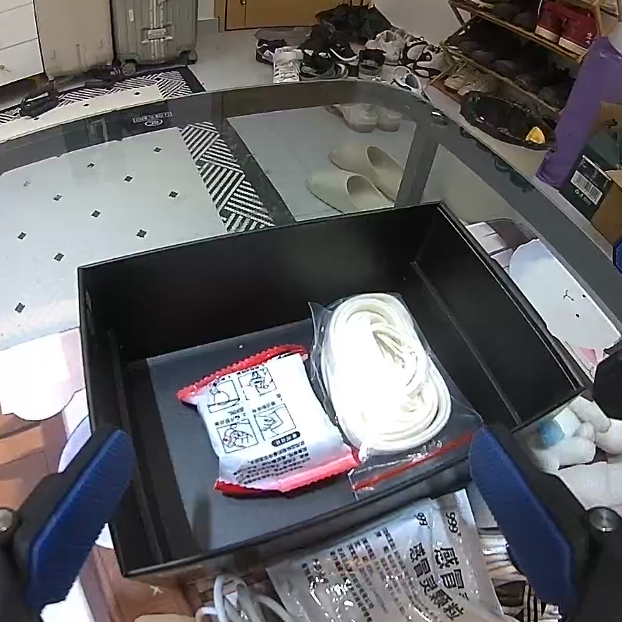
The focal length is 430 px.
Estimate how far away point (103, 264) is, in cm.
15.8
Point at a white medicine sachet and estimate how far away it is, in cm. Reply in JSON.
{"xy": [275, 440], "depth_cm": 16.8}
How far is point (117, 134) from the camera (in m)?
0.397
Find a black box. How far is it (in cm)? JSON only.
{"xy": [169, 316], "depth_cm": 19.5}
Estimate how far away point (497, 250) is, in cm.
30.7
